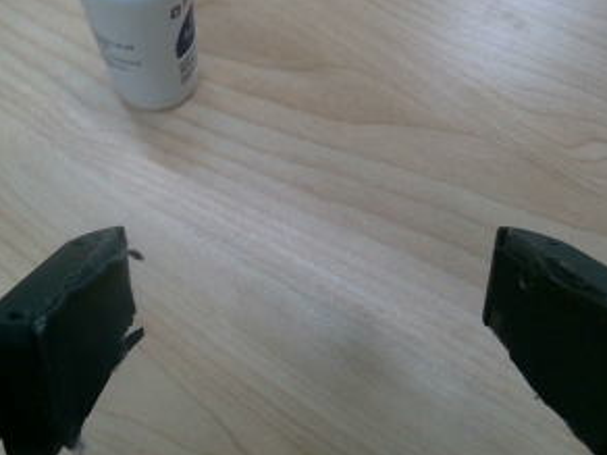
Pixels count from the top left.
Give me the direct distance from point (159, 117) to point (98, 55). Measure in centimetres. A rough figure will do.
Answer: Approx. 3 cm
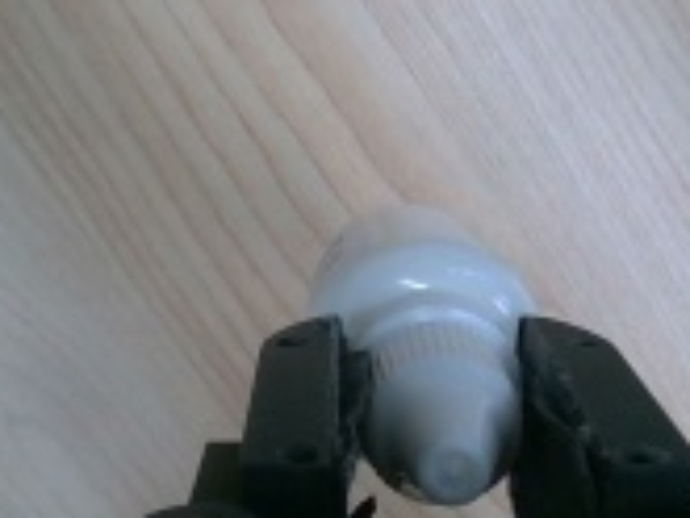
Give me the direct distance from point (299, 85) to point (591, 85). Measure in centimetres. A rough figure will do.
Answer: Approx. 7 cm
